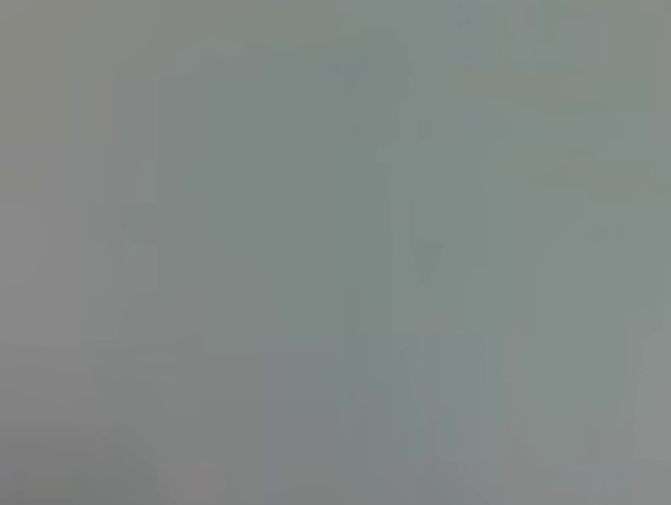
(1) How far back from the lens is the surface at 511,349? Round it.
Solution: About 35 centimeters.
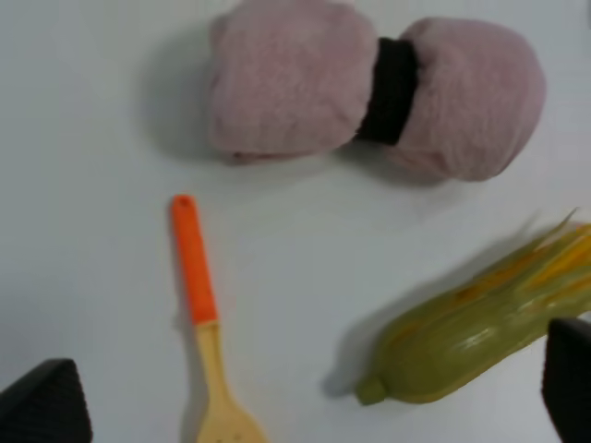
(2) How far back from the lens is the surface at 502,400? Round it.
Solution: About 32 centimeters.
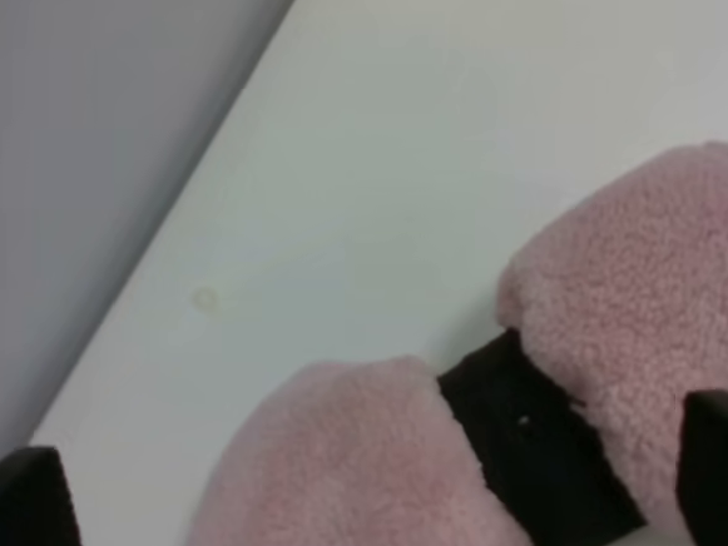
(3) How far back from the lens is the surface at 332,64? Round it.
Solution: About 27 centimeters.
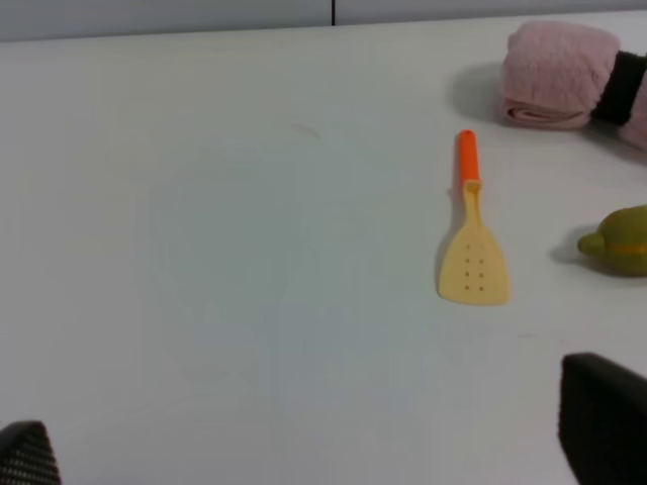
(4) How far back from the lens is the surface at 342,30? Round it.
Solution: About 63 centimeters.
